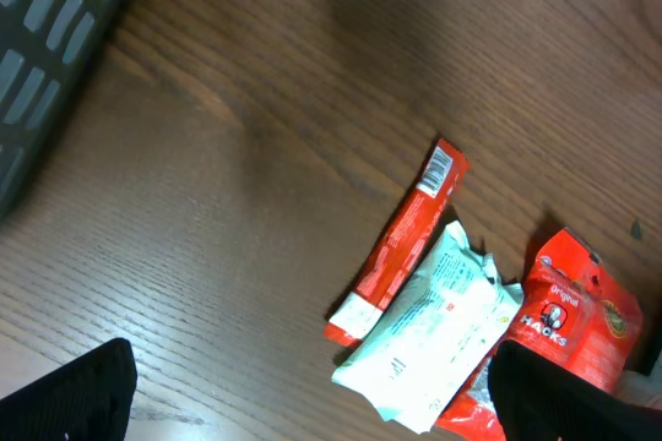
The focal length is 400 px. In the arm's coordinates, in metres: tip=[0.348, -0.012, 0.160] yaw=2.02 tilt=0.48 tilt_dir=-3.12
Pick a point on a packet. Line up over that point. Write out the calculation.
Packet: pixel (411, 365)
Where the gripper would land: (252, 267)
Gap right in the image ≈ 0.102 m
Gap up in the image ≈ -0.062 m
Image right, in the arm's axes = (cos(yaw), sin(yaw)) = (cos(2.02), sin(2.02)) = (-0.434, 0.901)
Image up, in the arm's axes = (-sin(yaw), cos(yaw)) = (-0.901, -0.434)
Move = gap right · image right + gap up · image up = 0.102 · (-0.434, 0.901) + (-0.062) · (-0.901, -0.434) = (0.012, 0.119) m
Target = tip + move = (0.348, -0.012) + (0.012, 0.119) = (0.360, 0.107) m
Distance to move = √(0.012² + 0.119²) = 0.120 m
Lined up before moving (within 0.02 m)? 0.120 ≥ 0.02, so no
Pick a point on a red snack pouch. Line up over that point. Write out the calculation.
Red snack pouch: pixel (397, 251)
Where the gripper would land: (252, 267)
Gap right in the image ≈ 0.096 m
Gap up in the image ≈ 0.011 m
Image right, in the arm's axes = (cos(yaw), sin(yaw)) = (cos(2.02), sin(2.02)) = (-0.434, 0.901)
Image up, in the arm's axes = (-sin(yaw), cos(yaw)) = (-0.901, -0.434)
Move = gap right · image right + gap up · image up = 0.096 · (-0.434, 0.901) + 0.011 · (-0.901, -0.434) = (-0.052, 0.082) m
Target = tip + move = (0.348, -0.012) + (-0.052, 0.082) = (0.296, 0.070) m
Distance to move = √((-0.052)² + 0.082²) = 0.097 m
Lined up before moving (within 0.02 m)? 0.097 ≥ 0.02, so no
